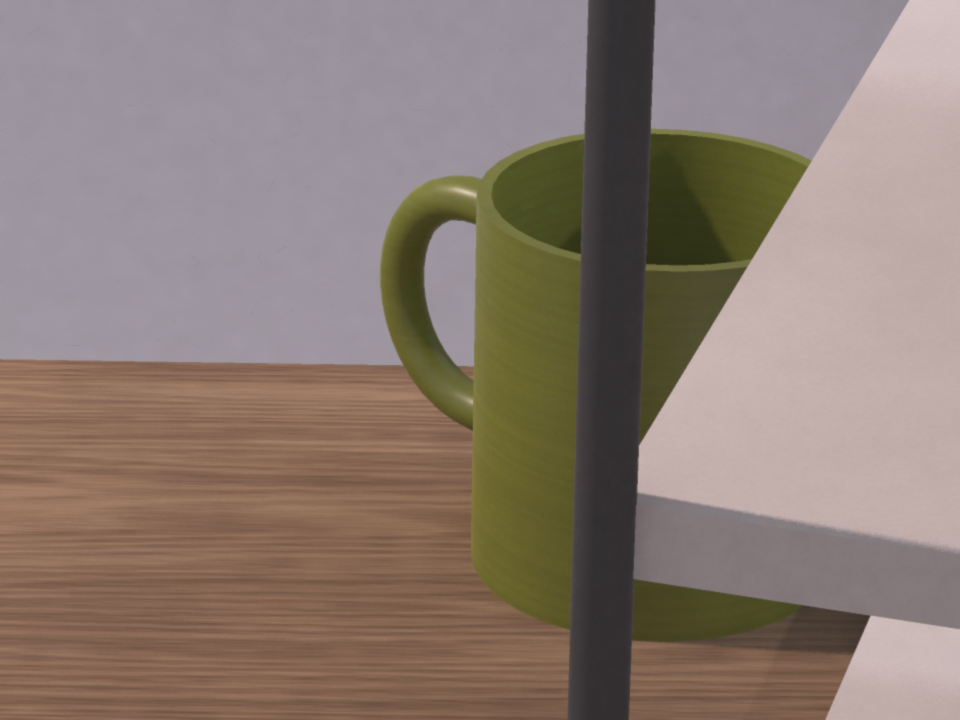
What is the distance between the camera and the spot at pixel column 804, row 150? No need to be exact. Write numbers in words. three hundred fifty-eight centimetres
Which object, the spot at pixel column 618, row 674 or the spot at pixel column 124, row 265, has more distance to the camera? the spot at pixel column 124, row 265
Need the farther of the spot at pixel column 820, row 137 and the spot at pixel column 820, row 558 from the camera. the spot at pixel column 820, row 137
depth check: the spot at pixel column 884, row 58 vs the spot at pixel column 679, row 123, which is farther the spot at pixel column 679, row 123
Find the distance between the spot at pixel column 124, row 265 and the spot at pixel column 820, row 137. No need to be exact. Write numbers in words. seventy-two centimetres
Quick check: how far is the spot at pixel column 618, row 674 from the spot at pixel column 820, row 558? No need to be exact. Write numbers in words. three centimetres
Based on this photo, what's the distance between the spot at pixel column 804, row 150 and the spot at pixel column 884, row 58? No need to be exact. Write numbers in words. two hundred ninety-one centimetres
